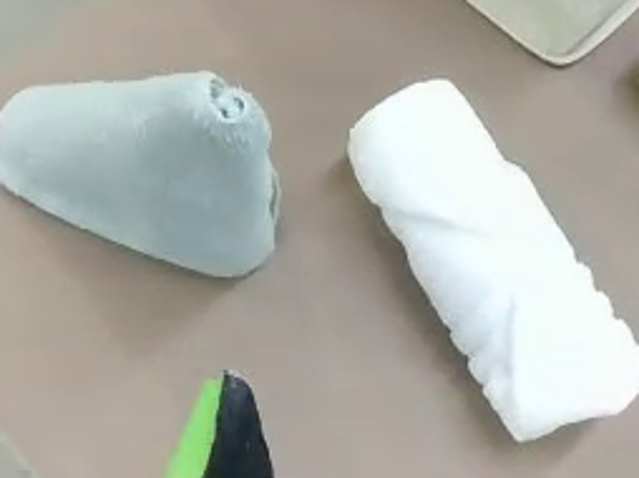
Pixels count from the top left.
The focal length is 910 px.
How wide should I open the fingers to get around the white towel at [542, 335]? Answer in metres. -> Approximately 0.079 m.
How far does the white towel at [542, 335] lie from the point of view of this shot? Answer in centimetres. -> About 46.5 cm.
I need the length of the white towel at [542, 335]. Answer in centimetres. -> Best guess, 20.9 cm.
